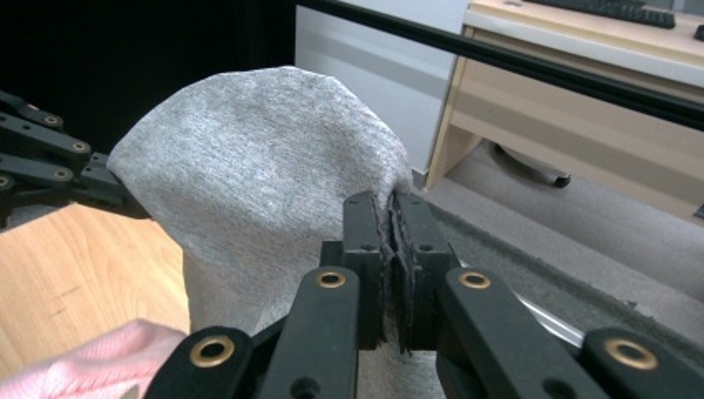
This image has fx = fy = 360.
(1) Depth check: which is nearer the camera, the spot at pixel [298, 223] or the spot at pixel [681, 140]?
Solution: The spot at pixel [298, 223] is nearer the lens.
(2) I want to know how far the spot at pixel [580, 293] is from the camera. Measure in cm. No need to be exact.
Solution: It's roughly 120 centimeters from the lens.
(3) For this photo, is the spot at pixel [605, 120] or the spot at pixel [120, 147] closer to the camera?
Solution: The spot at pixel [120, 147] is the nearer one.
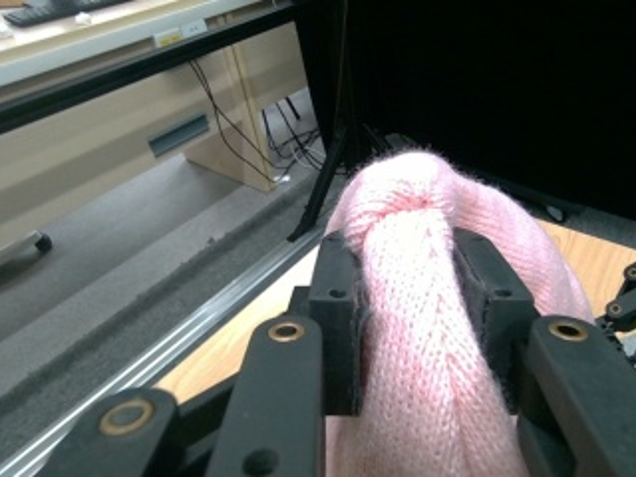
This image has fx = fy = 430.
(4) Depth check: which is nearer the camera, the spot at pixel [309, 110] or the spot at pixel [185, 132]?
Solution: The spot at pixel [185, 132] is nearer the lens.
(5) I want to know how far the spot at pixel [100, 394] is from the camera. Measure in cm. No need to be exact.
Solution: It's roughly 116 centimeters from the lens.
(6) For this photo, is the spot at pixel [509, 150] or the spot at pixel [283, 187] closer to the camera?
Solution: The spot at pixel [509, 150] is the nearer one.
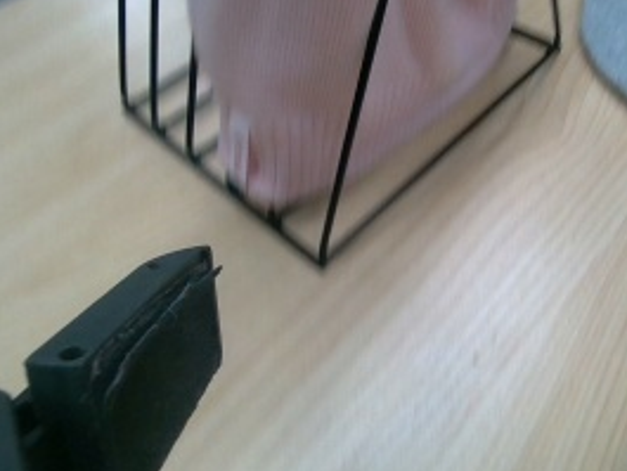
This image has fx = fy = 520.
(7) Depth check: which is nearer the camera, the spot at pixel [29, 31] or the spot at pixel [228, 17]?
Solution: The spot at pixel [228, 17] is nearer the lens.
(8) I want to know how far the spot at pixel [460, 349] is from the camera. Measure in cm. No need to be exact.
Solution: It's roughly 19 centimeters from the lens.
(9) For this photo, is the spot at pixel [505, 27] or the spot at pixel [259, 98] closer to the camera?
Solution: The spot at pixel [259, 98] is the nearer one.
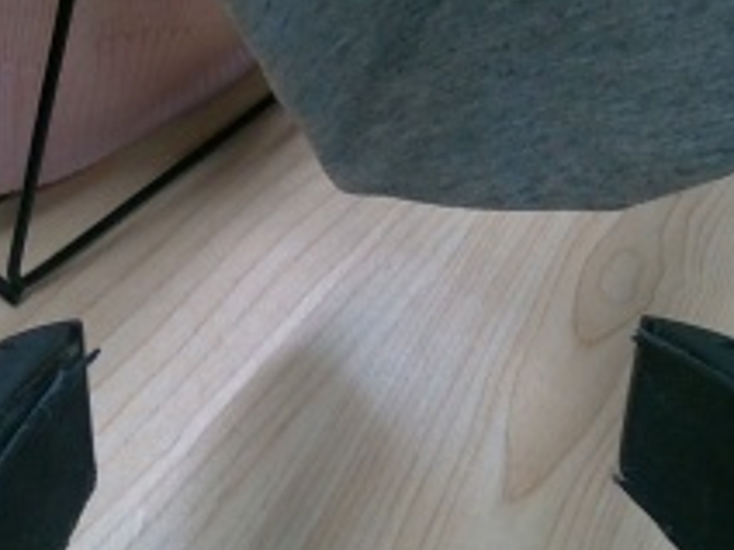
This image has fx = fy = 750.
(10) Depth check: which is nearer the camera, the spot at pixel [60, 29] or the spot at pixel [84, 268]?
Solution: The spot at pixel [60, 29] is nearer the lens.
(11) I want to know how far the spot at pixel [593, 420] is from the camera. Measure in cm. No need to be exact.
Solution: It's roughly 21 centimeters from the lens.
